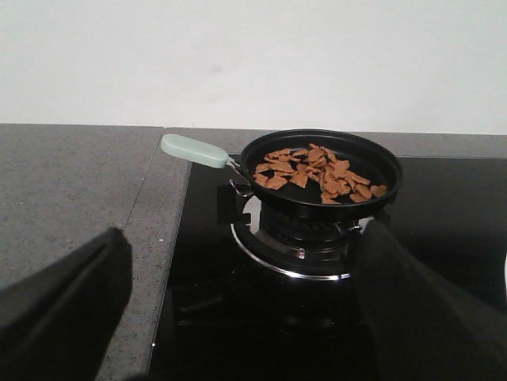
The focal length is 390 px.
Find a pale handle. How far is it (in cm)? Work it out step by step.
Position in the image: (187, 148)
Opposite edges: (162, 141), (228, 160)
Size in the image = sqrt((228 - 162)^2 + (160 - 141)^2) = 69 px
Physical size: about 6.5 cm
Depth = focal length * physical size / size in the image = 390 * 6.5 / 69 = 36.7 cm
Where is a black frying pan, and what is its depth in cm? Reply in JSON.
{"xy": [372, 162], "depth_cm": 44.4}
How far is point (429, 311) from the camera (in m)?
0.081
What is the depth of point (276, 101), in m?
0.664
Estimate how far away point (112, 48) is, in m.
0.611
